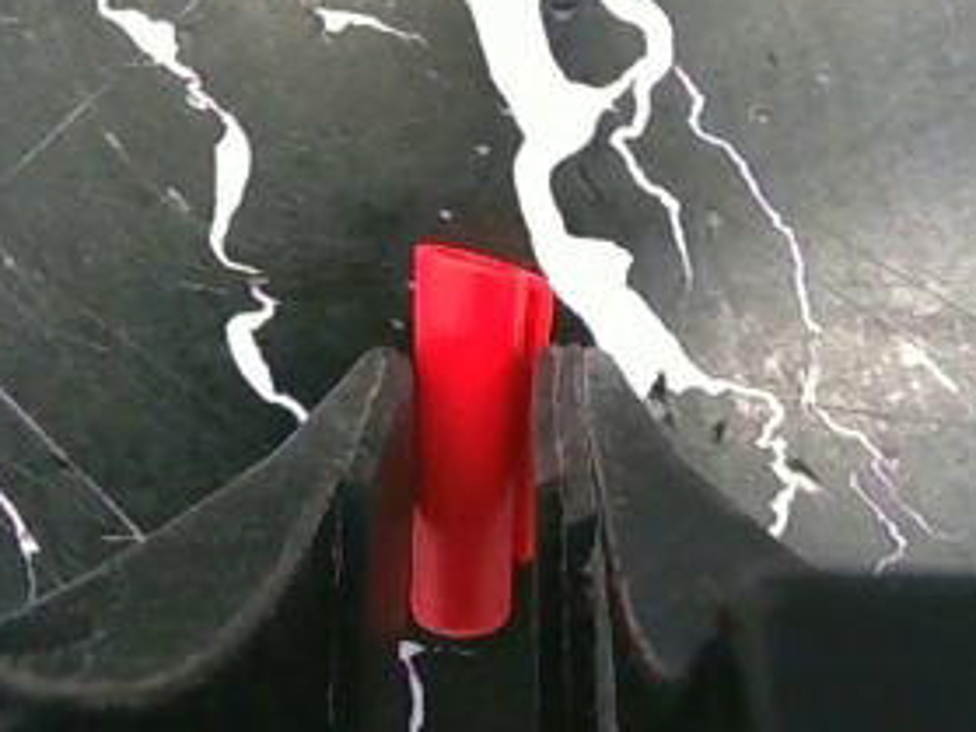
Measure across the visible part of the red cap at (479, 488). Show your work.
Real span ~ 4.2 cm
Edge pixels: (478, 639), (483, 254)
Apparent span = sqrt((483 - 478)**2 + (639 - 254)**2) = 385 px
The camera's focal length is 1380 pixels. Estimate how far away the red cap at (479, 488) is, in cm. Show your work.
Distance from the camera = focal length * real span / apparent span = 1380 * 4.2 / 385 = 15.1 cm
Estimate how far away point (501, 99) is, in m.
0.15
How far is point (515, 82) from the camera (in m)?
0.15
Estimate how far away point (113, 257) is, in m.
0.15
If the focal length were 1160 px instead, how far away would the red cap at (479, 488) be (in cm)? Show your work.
Distance from the camera = focal length * real span / apparent span = 1160 * 4.2 / 385 = 12.7 cm
